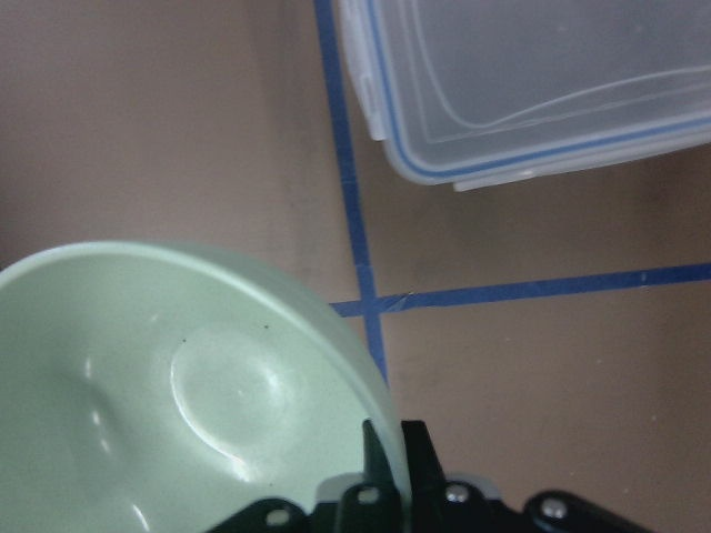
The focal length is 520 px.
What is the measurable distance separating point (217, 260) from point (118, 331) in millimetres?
54

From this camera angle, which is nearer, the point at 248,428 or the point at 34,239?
the point at 248,428

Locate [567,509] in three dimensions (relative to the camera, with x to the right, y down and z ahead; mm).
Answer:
(42, 49, 103)

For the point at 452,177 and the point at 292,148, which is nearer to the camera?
the point at 452,177

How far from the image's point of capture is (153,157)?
1.031 ft

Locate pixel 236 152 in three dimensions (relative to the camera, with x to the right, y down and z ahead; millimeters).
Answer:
(-73, -68, 308)

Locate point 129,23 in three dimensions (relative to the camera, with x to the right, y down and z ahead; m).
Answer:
(-0.133, -0.141, 0.300)

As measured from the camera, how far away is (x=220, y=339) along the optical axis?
0.574 ft

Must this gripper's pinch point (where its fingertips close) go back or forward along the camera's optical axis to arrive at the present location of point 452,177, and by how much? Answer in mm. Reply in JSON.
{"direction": "forward", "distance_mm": 61}

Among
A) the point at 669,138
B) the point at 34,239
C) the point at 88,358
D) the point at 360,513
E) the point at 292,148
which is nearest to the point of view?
the point at 360,513

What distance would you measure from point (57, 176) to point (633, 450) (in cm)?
39.6

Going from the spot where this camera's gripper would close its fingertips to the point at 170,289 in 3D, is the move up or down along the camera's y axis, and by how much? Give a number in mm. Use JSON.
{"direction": "up", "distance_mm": 51}

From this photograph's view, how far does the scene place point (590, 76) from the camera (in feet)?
0.902

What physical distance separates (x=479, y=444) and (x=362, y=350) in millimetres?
209

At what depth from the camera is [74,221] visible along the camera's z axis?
328mm

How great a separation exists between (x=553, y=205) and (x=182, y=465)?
0.756 ft

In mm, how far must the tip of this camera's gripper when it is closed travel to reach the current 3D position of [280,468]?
49

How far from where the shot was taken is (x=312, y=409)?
17.4 centimetres

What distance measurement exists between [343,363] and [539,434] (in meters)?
0.232

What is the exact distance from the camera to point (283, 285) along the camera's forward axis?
147 mm

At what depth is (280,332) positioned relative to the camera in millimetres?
168

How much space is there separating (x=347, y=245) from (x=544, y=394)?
5.94 inches

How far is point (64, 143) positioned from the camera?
1.045 feet

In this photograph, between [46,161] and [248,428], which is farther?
[46,161]

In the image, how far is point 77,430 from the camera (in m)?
0.169

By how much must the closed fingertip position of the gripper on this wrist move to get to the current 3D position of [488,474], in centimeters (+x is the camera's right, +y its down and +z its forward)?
(7.2, 7.6, 17.1)

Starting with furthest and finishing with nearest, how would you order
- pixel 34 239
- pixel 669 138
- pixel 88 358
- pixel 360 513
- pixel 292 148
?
pixel 34 239
pixel 292 148
pixel 669 138
pixel 88 358
pixel 360 513
